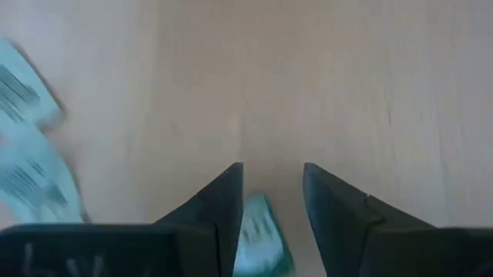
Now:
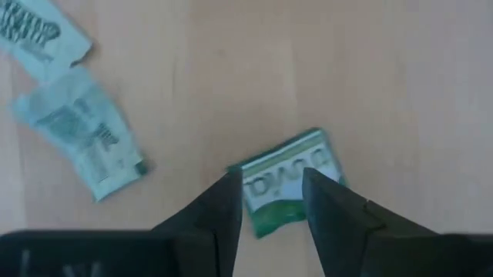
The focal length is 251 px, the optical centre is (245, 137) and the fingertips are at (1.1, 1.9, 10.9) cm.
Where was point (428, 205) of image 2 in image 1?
out of view
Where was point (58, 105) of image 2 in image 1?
[14, 162]
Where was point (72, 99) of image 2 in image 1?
[28, 160]
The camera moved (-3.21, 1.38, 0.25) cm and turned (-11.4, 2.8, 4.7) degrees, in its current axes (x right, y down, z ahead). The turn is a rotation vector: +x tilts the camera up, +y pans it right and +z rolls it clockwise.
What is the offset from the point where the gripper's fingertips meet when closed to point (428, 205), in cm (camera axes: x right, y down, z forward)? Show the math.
Same point in image 1: out of view, so can't triangulate
Depth ≈ 12.0 cm
Right of the camera ≈ 8.9 cm
Down from the camera ≈ 3.3 cm
Offset = (right, down, depth) − fingertips = (8.9, 3.3, 12.0) − (1.1, 1.9, 10.9) = (7.8, 1.4, 1.1) cm
Would the fingertips close on that exact spot? no
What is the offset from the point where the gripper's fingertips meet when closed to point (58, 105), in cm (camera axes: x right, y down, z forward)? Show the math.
Same point in image 1: (14, 162)
Lens distortion: small
With the camera's turn undone = (14, 162) rotated by (11.4, -2.8, -4.7) degrees = (-7, 132)
Disparity in x = -7 − 58 = -65 px
Pixels from centre = -7 − 245 = -252 px
Depth = (focal length × move right − pixels from centre × move ahead) ÷ disparity = (251 × (-3.21) − (-252) × 0.25) ÷ (-65) = (-805.71 − (-63)) ÷ (-65) = -742.71 ÷ (-65) = 11.4 cm
Right of the camera = (x − centre x) × depth ÷ focal length = (58 − 245) × 11.4 ÷ 251 = -8.5 cm
Down from the camera = (y − centre y) × depth ÷ focal length = (105 − 137) × 11.4 ÷ 251 = -1.5 cm
Offset = (right, down, depth) − fingertips = (-8.5, -1.5, 11.4) − (1.1, 1.9, 10.9) = (-9.6, -3.4, 0.5) cm
Would the fingertips close on that exact spot? no
